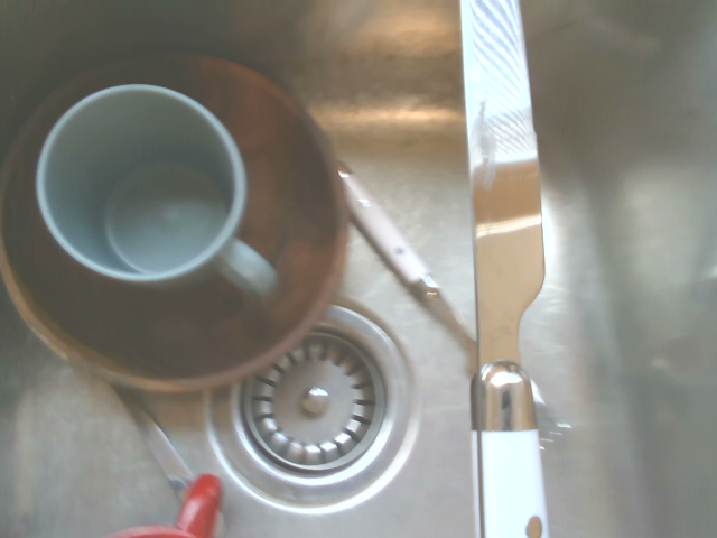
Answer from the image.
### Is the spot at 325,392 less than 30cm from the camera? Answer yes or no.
no

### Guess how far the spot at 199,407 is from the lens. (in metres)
Close to 0.370m.

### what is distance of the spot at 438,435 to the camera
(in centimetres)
37.9cm.

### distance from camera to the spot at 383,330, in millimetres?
It's roughly 388mm from the lens.

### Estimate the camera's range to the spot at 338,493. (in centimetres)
I'd estimate 36.8cm.

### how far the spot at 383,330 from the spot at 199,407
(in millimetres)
Roughly 110mm.

